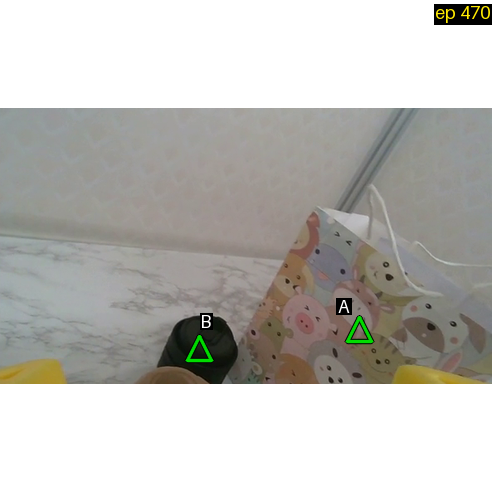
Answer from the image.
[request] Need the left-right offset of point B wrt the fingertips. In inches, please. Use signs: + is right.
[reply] -1.4
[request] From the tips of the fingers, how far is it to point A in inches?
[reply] 9.9
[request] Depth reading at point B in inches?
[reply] 15.1
